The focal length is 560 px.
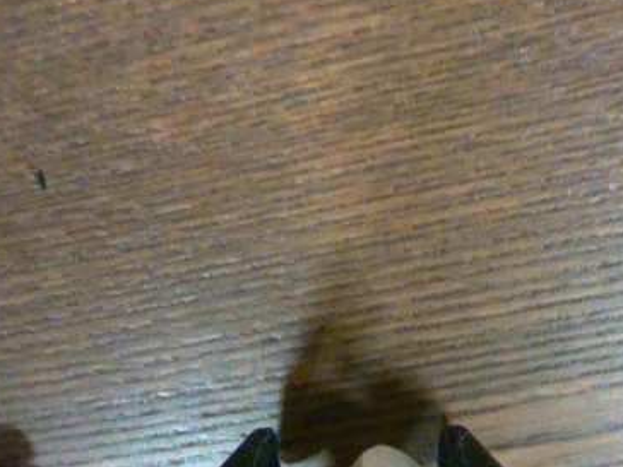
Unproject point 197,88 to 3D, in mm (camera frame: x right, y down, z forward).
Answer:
(-19, -25, 98)

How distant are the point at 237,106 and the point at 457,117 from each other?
37 millimetres

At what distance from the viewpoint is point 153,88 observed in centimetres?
9.9

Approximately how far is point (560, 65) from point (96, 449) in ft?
0.360

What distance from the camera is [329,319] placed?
0.322 ft

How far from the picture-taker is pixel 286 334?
0.329 ft

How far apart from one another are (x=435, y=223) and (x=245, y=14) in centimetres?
4.7

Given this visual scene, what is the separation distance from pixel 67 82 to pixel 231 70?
0.030m

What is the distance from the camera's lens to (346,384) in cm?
9.9

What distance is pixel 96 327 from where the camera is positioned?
0.108 m

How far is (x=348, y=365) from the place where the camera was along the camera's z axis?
9.8 cm

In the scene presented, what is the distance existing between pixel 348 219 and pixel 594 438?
58mm

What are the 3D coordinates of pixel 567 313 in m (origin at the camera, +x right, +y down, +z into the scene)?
(0.043, 0.014, 0.089)

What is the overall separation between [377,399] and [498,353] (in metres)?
0.023

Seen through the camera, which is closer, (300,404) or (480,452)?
(480,452)

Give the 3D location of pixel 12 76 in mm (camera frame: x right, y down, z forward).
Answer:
(-53, -28, 105)

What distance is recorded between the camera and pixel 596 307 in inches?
3.47

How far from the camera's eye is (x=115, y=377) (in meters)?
0.109

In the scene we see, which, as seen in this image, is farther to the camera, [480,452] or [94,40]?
[94,40]

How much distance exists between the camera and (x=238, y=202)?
3.90 inches
